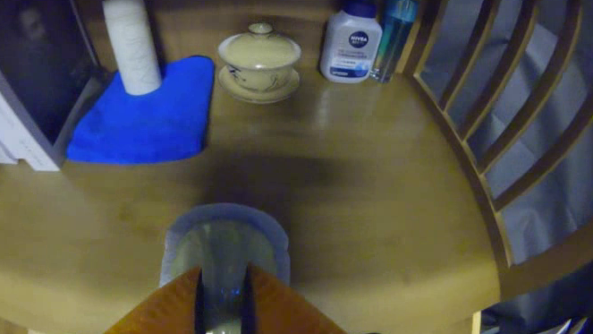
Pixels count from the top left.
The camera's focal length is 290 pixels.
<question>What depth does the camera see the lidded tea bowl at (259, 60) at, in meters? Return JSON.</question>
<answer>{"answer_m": 0.254}</answer>
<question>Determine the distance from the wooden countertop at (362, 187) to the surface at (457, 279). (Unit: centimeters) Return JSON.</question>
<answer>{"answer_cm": 13.5}</answer>
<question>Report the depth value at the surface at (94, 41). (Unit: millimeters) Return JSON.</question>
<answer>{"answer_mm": 253}</answer>
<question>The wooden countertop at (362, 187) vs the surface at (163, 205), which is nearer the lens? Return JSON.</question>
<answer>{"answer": "surface at (163, 205)"}</answer>
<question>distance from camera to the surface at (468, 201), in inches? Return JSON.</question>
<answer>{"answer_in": 10.4}</answer>
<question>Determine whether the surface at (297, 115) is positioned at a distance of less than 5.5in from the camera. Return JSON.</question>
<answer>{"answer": false}</answer>
